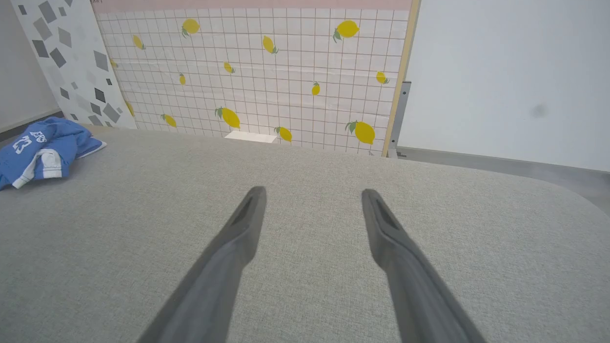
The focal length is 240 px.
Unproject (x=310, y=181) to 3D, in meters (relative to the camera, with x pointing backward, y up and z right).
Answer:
(-0.390, -0.017, 0.009)

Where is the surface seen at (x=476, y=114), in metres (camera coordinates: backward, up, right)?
(-0.984, 0.234, 0.709)

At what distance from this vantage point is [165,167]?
0.421 metres

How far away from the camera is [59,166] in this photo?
1.246 feet

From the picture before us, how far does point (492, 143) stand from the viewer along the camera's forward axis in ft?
3.363

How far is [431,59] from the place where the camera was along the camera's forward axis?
3.033 ft

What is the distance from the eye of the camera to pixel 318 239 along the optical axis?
0.290m

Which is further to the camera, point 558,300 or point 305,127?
point 305,127

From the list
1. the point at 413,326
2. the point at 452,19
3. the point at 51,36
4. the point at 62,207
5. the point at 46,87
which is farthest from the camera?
the point at 46,87

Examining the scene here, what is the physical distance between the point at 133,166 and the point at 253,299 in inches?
13.63

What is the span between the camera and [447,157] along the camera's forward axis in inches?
43.46

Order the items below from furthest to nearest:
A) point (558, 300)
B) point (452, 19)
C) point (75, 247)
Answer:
point (452, 19) > point (75, 247) > point (558, 300)

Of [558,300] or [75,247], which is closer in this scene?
[558,300]

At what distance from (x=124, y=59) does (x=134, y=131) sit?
2.389 feet

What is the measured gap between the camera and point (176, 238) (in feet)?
0.952

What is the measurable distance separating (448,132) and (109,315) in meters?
1.206

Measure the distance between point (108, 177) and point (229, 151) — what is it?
0.673 ft

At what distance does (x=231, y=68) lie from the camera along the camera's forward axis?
3.127 feet

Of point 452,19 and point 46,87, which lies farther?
point 46,87

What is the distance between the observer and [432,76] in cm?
95.5

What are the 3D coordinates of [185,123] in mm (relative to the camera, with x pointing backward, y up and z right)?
(-1156, 230, -571)

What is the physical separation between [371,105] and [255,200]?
0.878m

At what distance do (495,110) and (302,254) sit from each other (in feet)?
3.579
